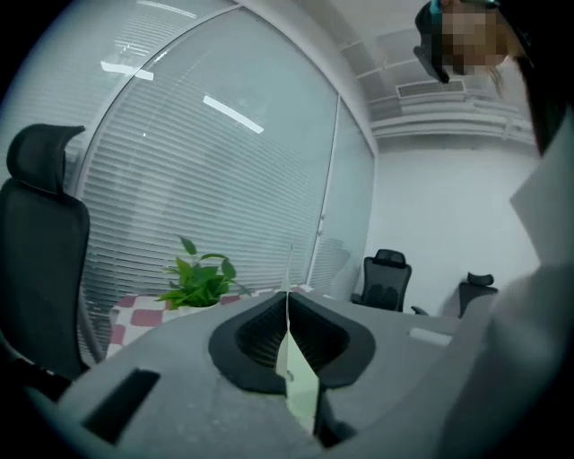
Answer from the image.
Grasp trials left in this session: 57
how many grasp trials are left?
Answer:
57 trials
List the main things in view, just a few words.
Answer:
office chairs, green plant, table, blinds, part of a person
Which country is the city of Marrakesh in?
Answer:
Morocco
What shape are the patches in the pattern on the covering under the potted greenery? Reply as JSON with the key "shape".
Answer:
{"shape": "square"}
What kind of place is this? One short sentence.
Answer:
It looks like an office or meeting room with glass partitions.
Point x=240, y=292 and the plant at pixel x=198, y=280: which is further from the camera?
Answer:
point x=240, y=292
